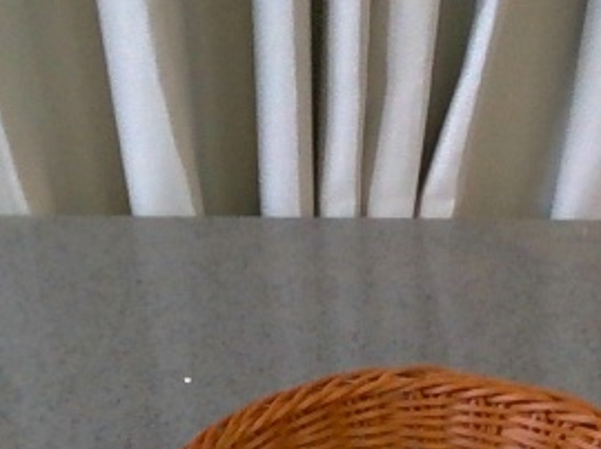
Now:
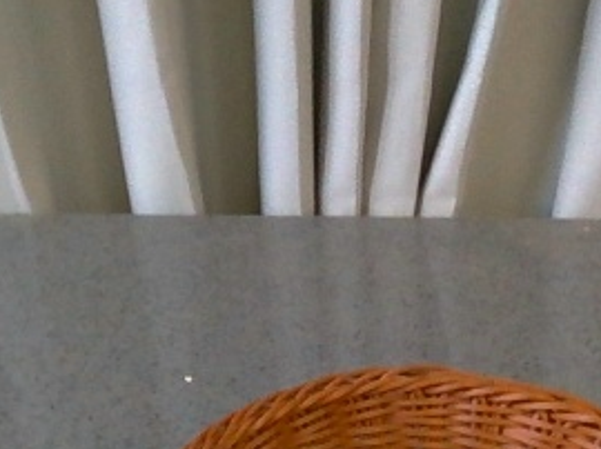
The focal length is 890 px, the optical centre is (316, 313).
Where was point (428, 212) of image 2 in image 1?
[427, 213]
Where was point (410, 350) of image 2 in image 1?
[409, 351]
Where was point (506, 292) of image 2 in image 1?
[505, 293]
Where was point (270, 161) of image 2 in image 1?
[269, 162]
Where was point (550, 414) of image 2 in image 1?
[548, 415]
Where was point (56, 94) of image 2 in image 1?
[56, 96]
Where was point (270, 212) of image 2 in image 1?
[269, 213]
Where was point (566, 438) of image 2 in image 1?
[564, 439]
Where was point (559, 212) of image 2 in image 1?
[558, 213]
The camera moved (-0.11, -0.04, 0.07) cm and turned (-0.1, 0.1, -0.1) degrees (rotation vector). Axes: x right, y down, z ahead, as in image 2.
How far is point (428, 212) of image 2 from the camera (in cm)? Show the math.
Same point in image 1: (427, 213)
Lens distortion: small
With the camera's turn undone = (427, 213) rotated by (0.1, -0.1, 0.1) degrees = (426, 212)
Disparity in x = 426 - 428 = -2 px, too small to triangulate
Depth ~ 67.4 cm
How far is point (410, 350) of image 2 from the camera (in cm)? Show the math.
Same point in image 1: (409, 351)
Lens distortion: small
With the camera's turn undone = (409, 351) rotated by (0.1, -0.1, 0.1) degrees = (407, 350)
Disparity in x = 407 - 410 = -3 px, too small to triangulate
Depth ~ 53.4 cm
